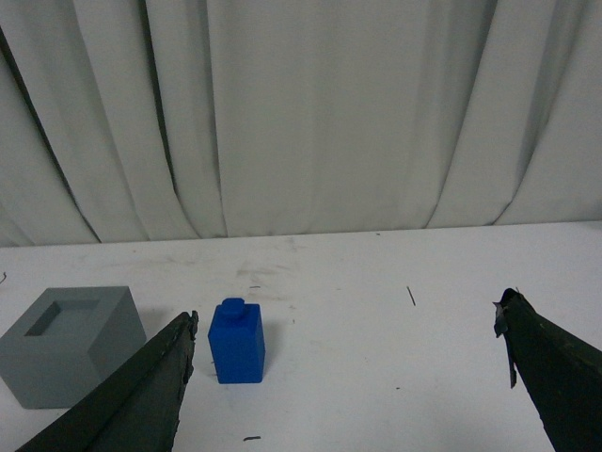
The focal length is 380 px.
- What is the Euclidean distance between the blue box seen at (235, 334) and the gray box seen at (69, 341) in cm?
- Estimated: 14.7 centimetres.
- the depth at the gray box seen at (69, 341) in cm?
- It's about 33.2 centimetres away.
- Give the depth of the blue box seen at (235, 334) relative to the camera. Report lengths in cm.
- Estimated at 34.6 centimetres.
